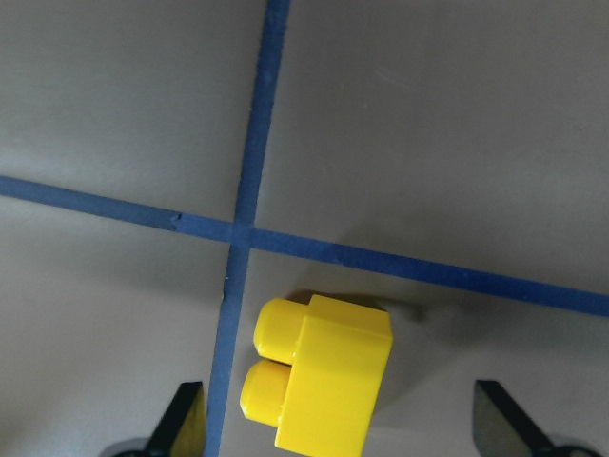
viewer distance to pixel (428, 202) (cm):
19.6
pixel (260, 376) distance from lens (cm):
19.3
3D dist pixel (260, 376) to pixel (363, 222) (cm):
8.2
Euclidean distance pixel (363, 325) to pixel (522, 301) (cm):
7.7
